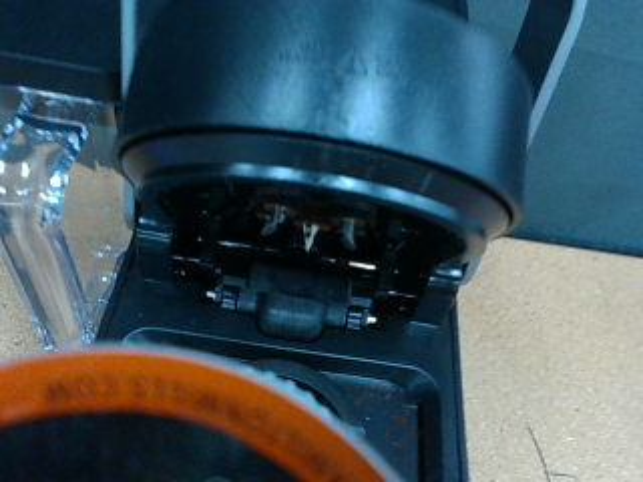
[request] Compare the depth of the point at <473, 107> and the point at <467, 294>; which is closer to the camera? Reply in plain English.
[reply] Comparing the point at <473, 107> with the point at <467, 294>, the nearer to the camera is the point at <473, 107>.
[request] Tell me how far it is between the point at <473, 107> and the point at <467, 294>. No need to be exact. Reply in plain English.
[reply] The direct distance between the point at <473, 107> and the point at <467, 294> works out to 18 inches.
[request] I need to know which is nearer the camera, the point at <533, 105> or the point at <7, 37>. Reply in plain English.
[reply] Of the point at <533, 105> and the point at <7, 37>, the shallower in depth is the point at <533, 105>.
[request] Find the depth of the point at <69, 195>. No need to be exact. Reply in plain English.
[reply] Looking through the camera, the point at <69, 195> is about 9 inches away.
